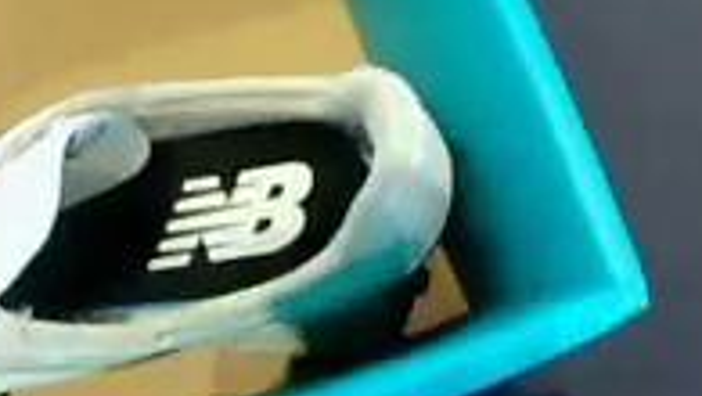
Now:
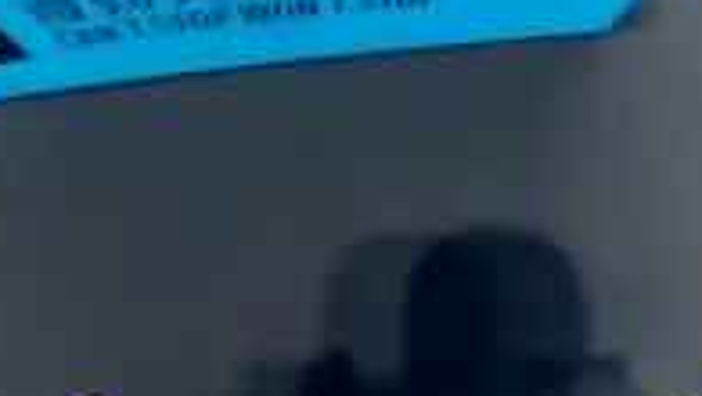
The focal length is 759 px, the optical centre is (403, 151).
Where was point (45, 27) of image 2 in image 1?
out of view
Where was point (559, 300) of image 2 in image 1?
out of view
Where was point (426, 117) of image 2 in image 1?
out of view
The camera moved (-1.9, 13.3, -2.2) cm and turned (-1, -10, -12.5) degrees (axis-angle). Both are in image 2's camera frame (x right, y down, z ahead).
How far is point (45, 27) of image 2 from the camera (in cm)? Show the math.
Same point in image 1: out of view, so can't triangulate
Depth ≈ 23.7 cm
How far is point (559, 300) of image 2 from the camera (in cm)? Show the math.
Same point in image 1: out of view, so can't triangulate
Depth ≈ 29.5 cm
